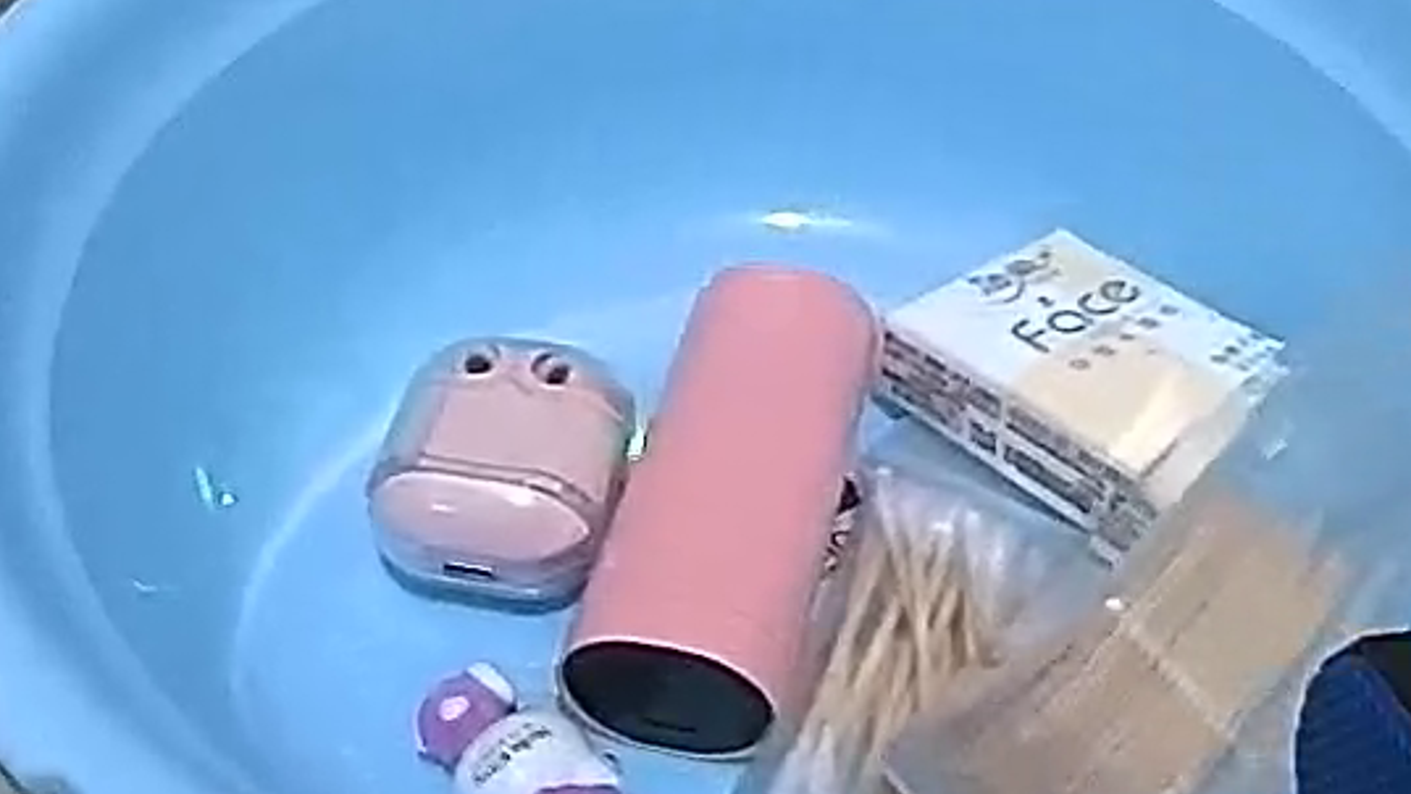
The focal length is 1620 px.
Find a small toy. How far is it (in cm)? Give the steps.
Location: (497, 469)
Opposite edges: (464, 595), (535, 339)
Apparent size = √((535 - 464)² + (595 - 339)²) = 266 px
True size ≈ 4.6 cm
Distance from the camera = focal length × true size / apparent size = 1620 × 4.6 / 266 = 28.0 cm
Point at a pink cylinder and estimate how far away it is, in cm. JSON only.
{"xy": [687, 648], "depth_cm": 22.8}
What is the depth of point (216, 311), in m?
0.267
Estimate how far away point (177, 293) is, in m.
0.258
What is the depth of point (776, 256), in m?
0.323
